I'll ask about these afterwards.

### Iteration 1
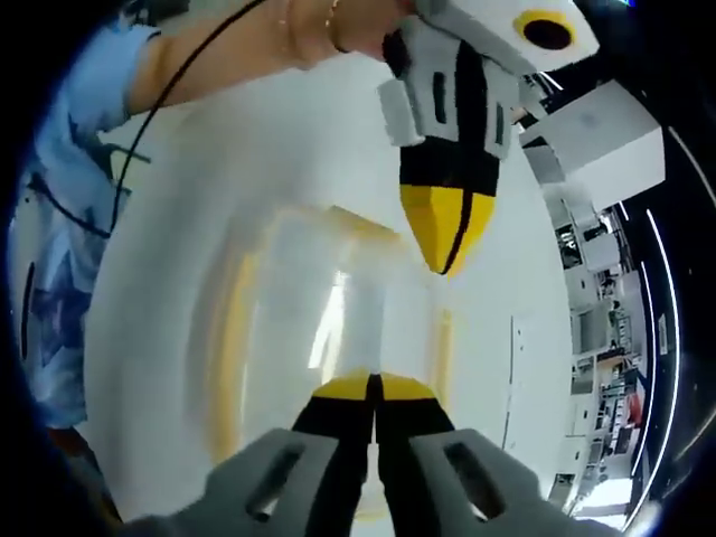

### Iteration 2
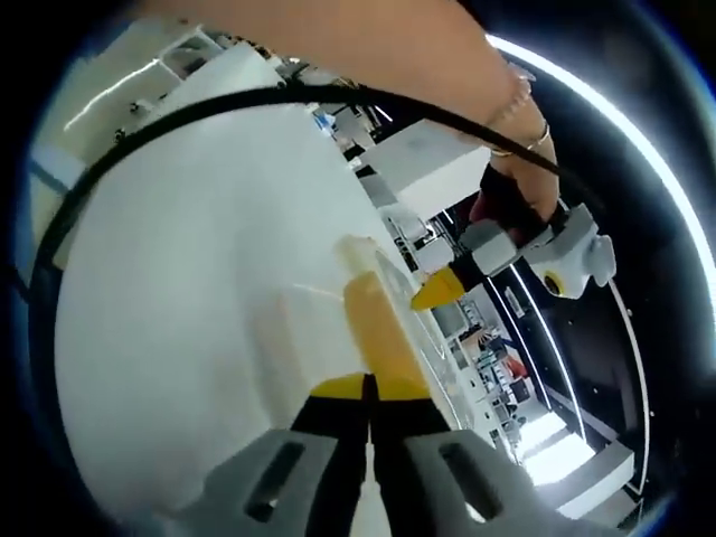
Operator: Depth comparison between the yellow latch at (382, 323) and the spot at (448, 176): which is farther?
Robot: the spot at (448, 176)
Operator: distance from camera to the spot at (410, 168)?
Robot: 301.7 centimeters
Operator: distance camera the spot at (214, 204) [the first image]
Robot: 17.0 centimeters
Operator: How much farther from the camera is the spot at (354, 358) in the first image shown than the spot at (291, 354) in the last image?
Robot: 3.7 centimeters
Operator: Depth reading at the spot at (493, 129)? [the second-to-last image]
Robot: 9.4 centimeters
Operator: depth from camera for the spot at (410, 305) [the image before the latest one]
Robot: 25.3 centimeters
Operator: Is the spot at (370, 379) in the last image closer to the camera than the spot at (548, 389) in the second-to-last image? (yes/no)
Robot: yes
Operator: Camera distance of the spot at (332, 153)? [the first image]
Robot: 25.7 centimeters
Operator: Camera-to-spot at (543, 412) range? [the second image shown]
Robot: 367.5 centimeters
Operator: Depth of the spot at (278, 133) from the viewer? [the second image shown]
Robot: 43.1 centimeters
